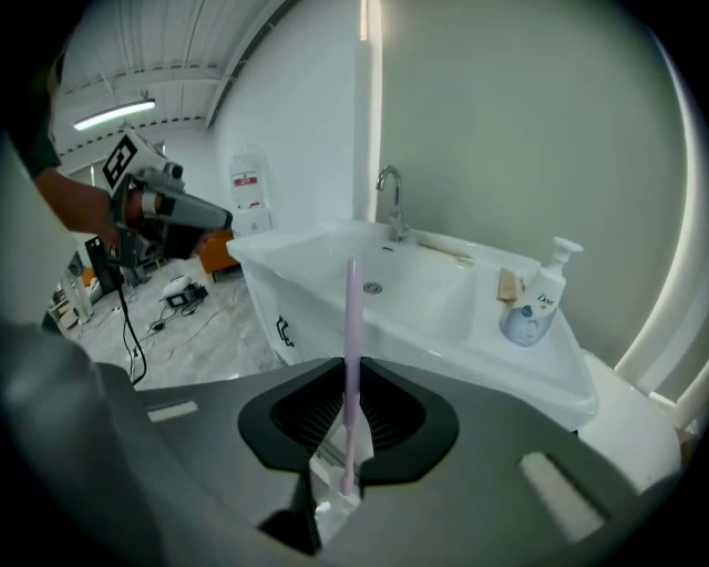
(1) Which is farther away in this picture, the thin pink stick at x=352, y=321 or the white sink at x=432, y=299?
Solution: The white sink
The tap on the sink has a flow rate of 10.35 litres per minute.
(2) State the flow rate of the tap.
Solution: The tap's flow rate is 10.35 litres per minute.
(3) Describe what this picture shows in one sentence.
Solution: A gripper holds a thin upright stick in front of a white sink with a metal tap and a pump bottle on its rim, with another handheld device and a cluttered floor in the background on the left.
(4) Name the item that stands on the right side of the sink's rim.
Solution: A pump bottle
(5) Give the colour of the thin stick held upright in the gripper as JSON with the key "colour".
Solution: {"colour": "pink"}
